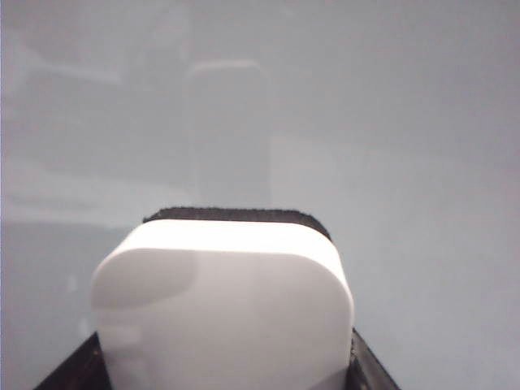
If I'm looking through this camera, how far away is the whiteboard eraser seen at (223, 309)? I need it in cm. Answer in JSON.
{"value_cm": 8}
